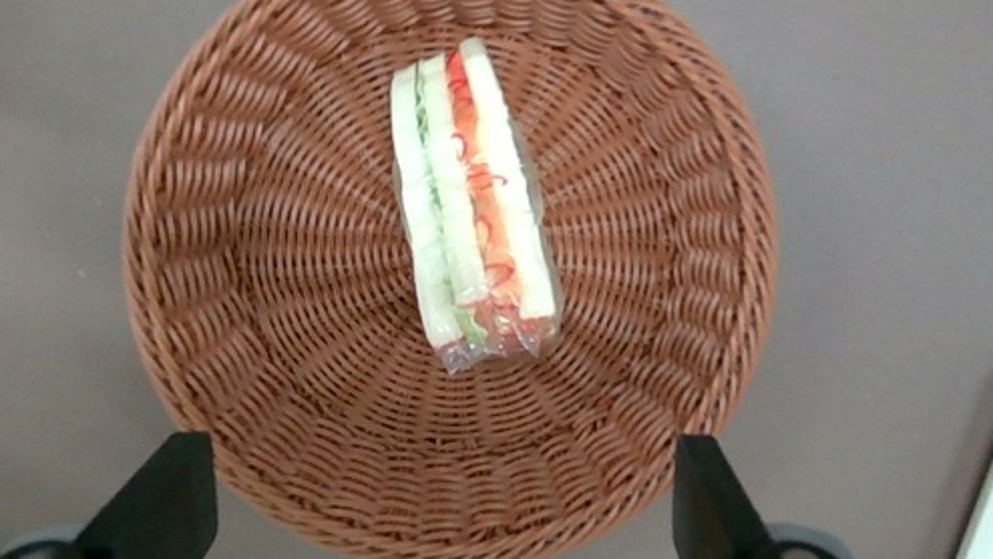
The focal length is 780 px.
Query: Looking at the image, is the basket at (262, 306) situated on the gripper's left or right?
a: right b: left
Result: b
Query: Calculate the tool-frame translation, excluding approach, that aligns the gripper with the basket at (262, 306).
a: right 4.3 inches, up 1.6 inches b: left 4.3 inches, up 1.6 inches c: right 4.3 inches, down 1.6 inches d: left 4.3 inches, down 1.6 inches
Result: d
